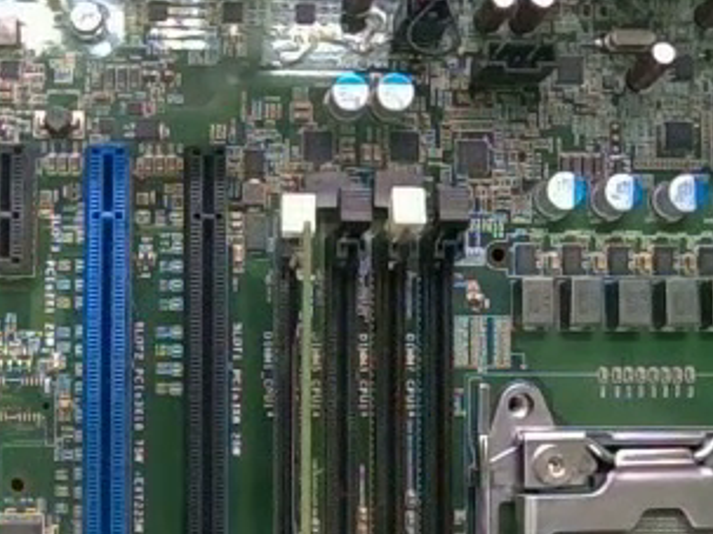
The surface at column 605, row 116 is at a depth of 219 millimetres.
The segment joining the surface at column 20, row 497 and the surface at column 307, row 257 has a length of 80 millimetres.
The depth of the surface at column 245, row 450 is 197 millimetres.
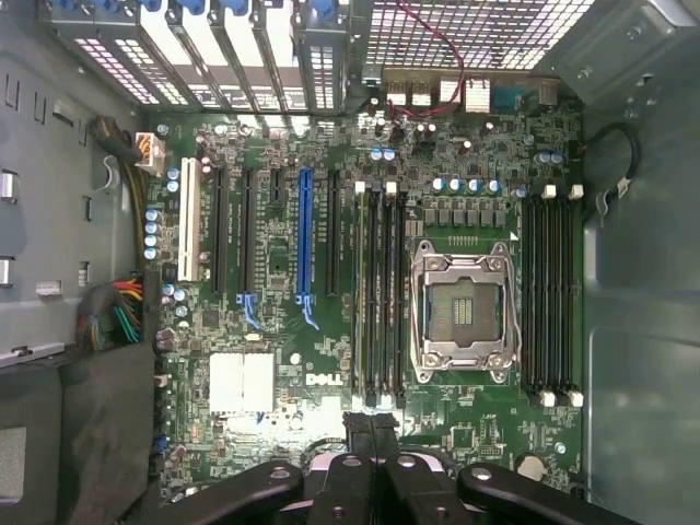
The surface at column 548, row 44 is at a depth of 260 millimetres.
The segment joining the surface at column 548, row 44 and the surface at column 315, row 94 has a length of 149 millimetres.
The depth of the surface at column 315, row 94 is 289 millimetres.
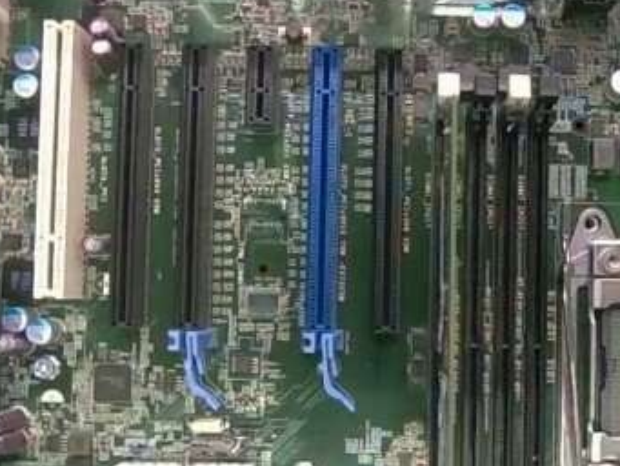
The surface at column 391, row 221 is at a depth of 237 millimetres.
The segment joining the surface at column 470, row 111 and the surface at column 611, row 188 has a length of 55 millimetres.
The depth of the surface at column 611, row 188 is 231 millimetres.
